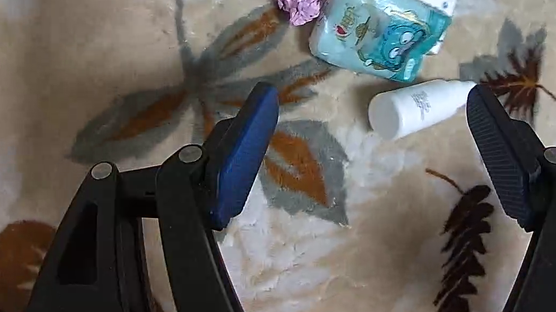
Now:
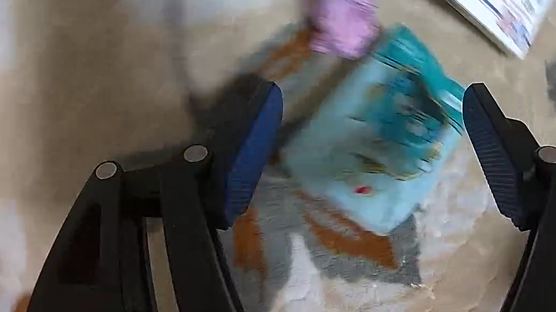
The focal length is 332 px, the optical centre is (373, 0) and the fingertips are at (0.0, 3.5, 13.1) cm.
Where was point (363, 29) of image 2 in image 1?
[315, 12]
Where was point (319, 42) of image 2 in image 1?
[281, 20]
